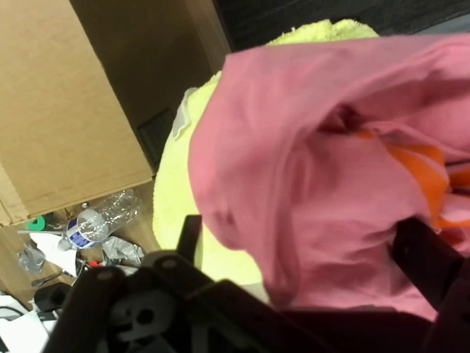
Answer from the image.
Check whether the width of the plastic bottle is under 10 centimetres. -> yes
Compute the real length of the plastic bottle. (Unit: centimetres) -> 14.9 centimetres
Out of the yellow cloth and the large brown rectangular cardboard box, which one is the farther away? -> the large brown rectangular cardboard box
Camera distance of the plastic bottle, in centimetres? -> 65.0 centimetres
